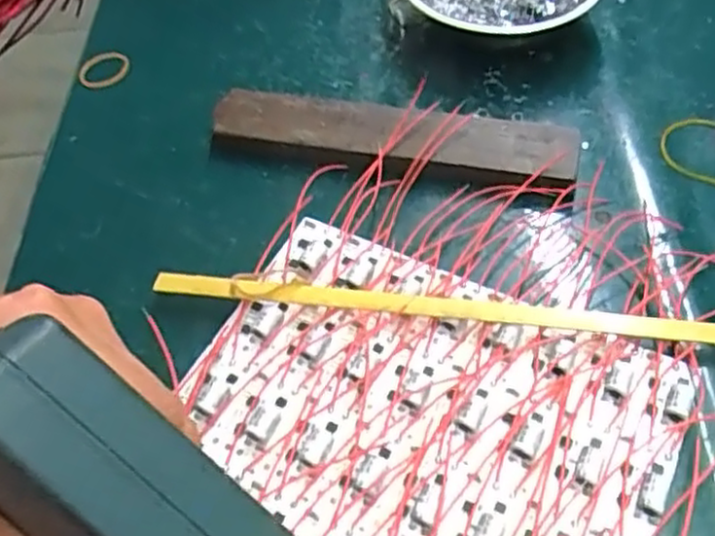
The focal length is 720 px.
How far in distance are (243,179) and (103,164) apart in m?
0.08

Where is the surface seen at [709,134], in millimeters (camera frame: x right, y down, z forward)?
(200, -75, 386)

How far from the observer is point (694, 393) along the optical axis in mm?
293

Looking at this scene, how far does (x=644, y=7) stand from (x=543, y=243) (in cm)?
22.3

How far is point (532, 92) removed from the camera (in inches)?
16.55

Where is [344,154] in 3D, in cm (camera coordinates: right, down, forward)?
(-0.6, -6.2, 38.9)

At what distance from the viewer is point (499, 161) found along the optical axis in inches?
14.74

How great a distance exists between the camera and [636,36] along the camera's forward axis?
1.448ft

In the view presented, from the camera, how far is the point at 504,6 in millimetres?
466

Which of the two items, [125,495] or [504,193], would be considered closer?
[125,495]

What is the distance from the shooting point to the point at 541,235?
14.05 inches

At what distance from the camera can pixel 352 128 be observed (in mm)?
394

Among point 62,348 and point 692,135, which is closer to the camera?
point 62,348

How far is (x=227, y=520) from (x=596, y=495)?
0.17 m

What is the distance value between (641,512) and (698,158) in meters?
0.20

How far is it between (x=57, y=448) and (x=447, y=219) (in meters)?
0.24

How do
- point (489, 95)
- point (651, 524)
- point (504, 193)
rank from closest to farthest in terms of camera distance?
point (651, 524) < point (504, 193) < point (489, 95)

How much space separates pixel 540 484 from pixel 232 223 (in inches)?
7.92

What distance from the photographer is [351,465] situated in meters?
0.30

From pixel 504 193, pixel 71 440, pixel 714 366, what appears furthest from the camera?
pixel 504 193

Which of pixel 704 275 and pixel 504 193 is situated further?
pixel 504 193

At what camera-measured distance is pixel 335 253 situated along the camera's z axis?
36.3 cm

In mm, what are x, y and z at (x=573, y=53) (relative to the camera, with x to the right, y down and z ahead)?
(137, -136, 437)
